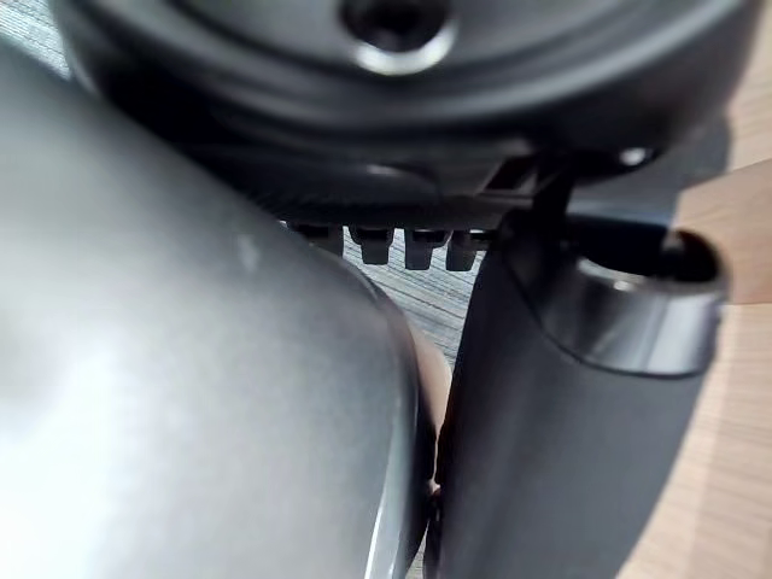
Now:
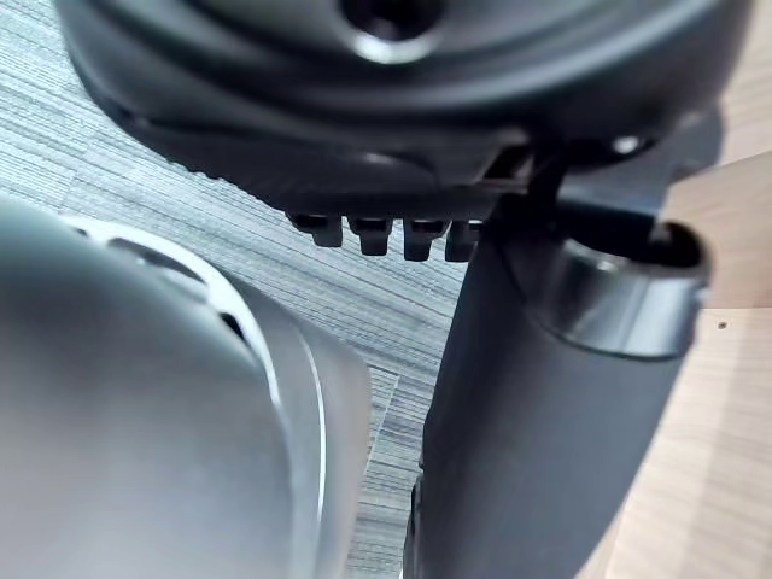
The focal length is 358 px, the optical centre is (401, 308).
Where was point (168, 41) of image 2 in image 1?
on the gripper
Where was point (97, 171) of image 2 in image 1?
hidden
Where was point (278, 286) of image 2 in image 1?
hidden
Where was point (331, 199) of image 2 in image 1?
on the gripper
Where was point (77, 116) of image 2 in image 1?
hidden
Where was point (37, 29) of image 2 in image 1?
hidden
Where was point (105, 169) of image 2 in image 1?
hidden
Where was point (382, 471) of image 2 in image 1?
hidden
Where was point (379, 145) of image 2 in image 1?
on the gripper
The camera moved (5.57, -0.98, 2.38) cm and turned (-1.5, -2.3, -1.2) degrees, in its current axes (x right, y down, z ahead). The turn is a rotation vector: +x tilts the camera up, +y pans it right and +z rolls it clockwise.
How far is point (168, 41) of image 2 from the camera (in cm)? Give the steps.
Same point in image 1: it moves with the camera, so can't triangulate
Depth ≈ 3.8 cm
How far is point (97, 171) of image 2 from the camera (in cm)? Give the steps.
Same point in image 1: hidden, so can't triangulate
Depth ≈ 42.7 cm
